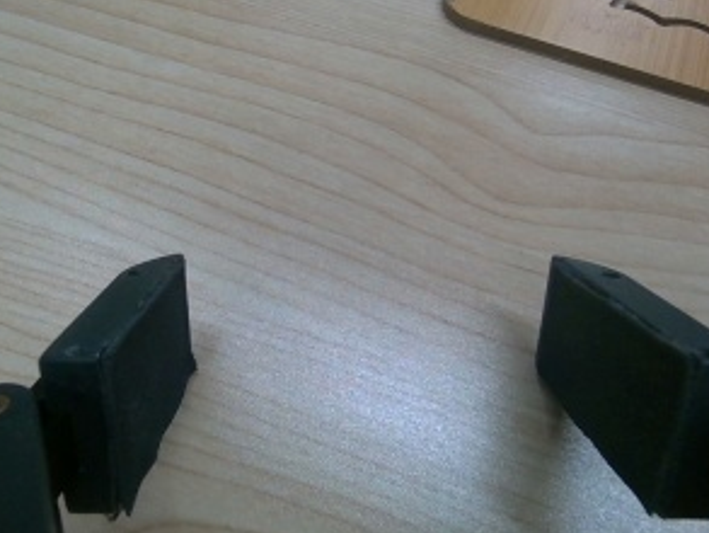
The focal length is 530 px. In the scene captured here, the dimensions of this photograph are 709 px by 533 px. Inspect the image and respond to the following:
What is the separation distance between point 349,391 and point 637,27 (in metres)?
0.137

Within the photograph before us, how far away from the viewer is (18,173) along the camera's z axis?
0.411ft

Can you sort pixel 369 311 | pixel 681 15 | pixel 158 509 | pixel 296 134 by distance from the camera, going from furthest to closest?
pixel 681 15 > pixel 296 134 > pixel 369 311 > pixel 158 509

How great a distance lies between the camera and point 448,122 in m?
0.141

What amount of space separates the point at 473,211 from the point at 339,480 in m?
0.068

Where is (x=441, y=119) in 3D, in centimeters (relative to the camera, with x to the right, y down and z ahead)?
(2.3, -3.9, 14.1)

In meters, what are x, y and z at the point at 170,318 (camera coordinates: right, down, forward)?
(-0.029, 0.008, 0.081)

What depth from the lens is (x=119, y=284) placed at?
0.079 m

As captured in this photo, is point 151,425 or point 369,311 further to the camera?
point 369,311

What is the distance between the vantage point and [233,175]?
129 mm

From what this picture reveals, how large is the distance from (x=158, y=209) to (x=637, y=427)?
0.105 meters

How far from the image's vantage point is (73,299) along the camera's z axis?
0.111m

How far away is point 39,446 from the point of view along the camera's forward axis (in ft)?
0.174

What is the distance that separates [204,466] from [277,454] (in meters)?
0.014

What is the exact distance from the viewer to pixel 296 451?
0.329 ft

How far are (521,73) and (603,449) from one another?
108 mm

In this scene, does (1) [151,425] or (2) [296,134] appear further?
(2) [296,134]

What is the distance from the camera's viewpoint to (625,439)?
3.00 inches

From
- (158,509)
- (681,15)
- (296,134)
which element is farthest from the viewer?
(681,15)

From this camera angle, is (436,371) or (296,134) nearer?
(436,371)

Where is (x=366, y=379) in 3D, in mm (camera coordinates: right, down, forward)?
(2, 23, 108)

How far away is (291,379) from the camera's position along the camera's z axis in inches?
4.19

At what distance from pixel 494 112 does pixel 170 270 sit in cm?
9.9
